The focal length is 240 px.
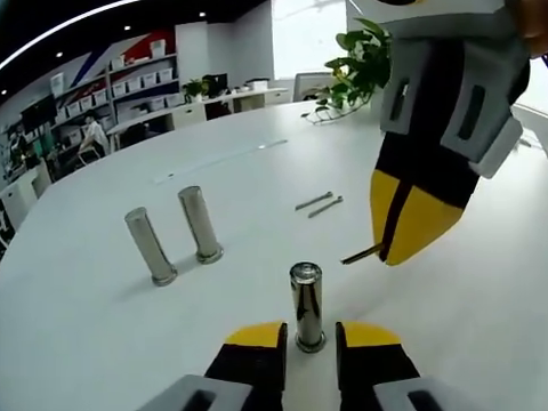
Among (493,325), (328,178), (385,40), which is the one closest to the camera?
(493,325)

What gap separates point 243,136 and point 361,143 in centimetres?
29.7

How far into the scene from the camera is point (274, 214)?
10.22 inches

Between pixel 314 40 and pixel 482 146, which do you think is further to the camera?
pixel 314 40

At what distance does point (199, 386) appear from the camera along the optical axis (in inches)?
2.11

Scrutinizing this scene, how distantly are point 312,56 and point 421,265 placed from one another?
380.6 centimetres

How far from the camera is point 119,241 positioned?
0.25 meters

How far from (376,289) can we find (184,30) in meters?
5.98

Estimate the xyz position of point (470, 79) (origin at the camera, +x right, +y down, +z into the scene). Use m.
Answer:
(0.082, -0.057, 0.068)

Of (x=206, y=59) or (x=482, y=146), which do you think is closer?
(x=482, y=146)

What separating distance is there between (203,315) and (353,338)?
0.11m

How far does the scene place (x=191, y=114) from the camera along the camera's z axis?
8.602 ft

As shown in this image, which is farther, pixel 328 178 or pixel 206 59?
pixel 206 59

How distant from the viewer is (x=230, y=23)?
4.51 meters

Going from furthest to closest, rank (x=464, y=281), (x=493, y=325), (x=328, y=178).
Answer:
(x=328, y=178)
(x=464, y=281)
(x=493, y=325)

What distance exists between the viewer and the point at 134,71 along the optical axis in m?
3.84

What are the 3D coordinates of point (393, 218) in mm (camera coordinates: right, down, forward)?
(61, 6, 113)

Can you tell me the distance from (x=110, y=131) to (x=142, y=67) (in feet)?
8.49

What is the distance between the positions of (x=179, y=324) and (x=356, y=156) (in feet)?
1.19

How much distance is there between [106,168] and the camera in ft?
1.94

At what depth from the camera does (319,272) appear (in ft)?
0.32

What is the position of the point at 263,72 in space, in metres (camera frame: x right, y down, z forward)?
(-0.287, -2.633, 4.288)

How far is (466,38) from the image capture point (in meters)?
0.06
